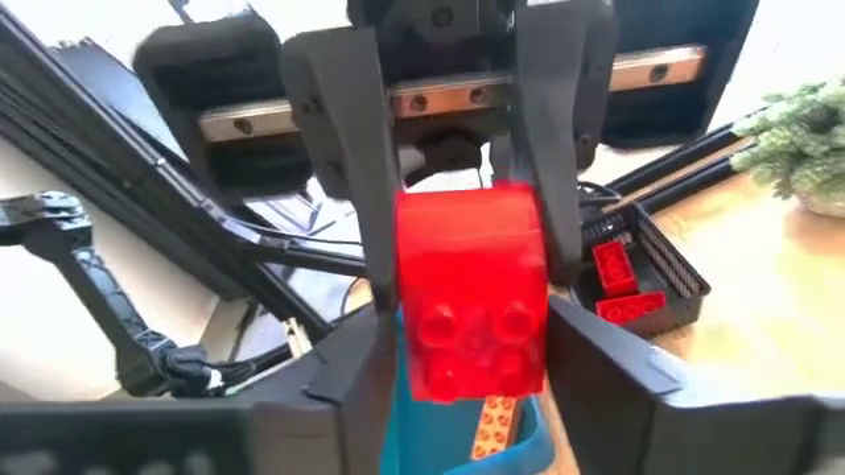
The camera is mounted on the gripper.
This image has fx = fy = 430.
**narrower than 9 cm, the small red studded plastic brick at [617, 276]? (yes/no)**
yes

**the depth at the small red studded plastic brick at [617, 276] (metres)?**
The camera is 0.466 m from the small red studded plastic brick at [617, 276].

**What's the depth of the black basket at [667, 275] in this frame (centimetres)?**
That's 44.3 cm.

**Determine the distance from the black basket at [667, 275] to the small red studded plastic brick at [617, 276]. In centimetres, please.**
Just about 4.9 cm.

